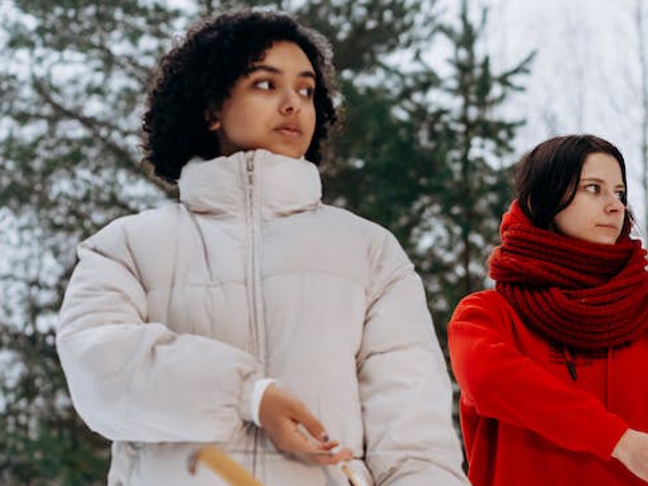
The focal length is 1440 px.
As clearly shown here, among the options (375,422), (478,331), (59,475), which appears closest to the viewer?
(375,422)

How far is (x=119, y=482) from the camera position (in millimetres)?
1798

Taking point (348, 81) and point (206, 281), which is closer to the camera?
point (206, 281)

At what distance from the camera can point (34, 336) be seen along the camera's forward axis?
11075 millimetres

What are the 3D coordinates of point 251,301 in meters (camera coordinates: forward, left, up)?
(1.84, 0.09, -0.07)

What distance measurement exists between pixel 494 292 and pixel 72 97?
891 cm

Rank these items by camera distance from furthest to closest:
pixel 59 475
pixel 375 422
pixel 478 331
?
pixel 59 475
pixel 478 331
pixel 375 422

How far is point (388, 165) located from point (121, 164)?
83.8 inches

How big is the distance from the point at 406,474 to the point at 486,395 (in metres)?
0.53

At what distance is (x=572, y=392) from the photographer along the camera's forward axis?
221 cm

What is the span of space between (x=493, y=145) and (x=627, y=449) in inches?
338

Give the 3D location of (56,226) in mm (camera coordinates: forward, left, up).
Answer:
(10879, 1963, 115)

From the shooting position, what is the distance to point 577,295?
7.83ft

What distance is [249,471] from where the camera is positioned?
171 centimetres

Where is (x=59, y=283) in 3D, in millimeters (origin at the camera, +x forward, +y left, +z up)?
(11099, 1987, -307)

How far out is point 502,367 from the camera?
2269 millimetres

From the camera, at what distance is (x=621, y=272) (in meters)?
2.42

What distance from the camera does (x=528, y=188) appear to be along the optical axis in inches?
99.1

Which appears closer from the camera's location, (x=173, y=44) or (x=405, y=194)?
(x=173, y=44)

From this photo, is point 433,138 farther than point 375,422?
Yes

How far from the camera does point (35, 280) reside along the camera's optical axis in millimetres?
11083

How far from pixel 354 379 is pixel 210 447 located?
0.33m

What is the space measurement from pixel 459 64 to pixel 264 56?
8724 millimetres
